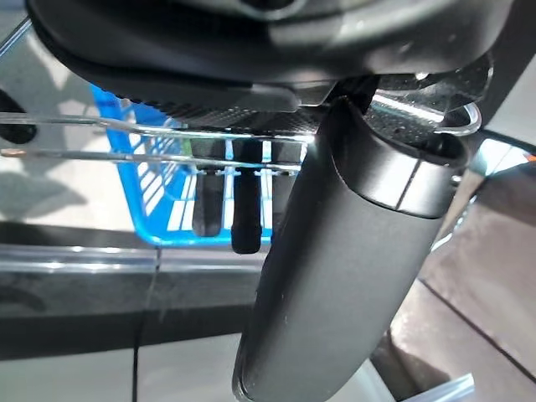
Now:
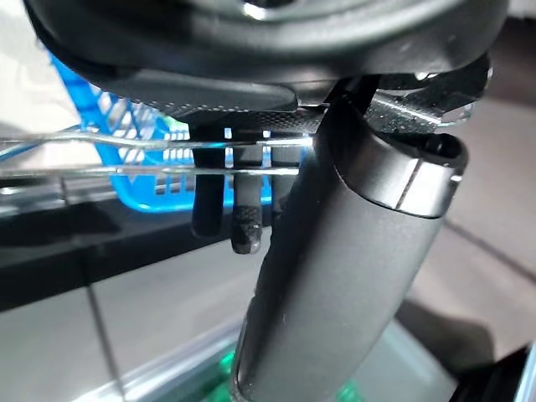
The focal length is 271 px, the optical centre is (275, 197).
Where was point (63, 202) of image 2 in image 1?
[155, 265]
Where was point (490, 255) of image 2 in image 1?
out of view
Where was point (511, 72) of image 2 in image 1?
out of view
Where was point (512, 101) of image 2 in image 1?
out of view
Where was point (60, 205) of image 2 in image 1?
[152, 267]
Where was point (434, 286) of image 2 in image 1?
out of view
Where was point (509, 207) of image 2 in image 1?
out of view
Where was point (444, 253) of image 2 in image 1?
out of view
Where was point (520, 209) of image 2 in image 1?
out of view
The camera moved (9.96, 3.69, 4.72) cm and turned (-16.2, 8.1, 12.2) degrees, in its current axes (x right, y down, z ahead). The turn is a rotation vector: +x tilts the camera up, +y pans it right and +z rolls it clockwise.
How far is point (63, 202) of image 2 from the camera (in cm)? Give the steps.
Same point in image 1: (155, 265)
Lens distortion: small
Corrected for the turn = (155, 265) rotated by (16.2, -8.1, -12.2) degrees = (123, 218)
Disparity in x = 123 - 63 = 60 px
Pixels from centre = 123 - 275 = -152 px
Depth = (focal length * move right - pixels from centre * move ahead) / disparity = (271 * 9.96 - (-152) * 4.72) / 60 = (2699.16 - (-717.44)) / 60 = 3416.6 / 60 = 56.9 cm
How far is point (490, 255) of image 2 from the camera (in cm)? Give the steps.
Same point in image 1: out of view, so can't triangulate
Depth: about 86.3 cm
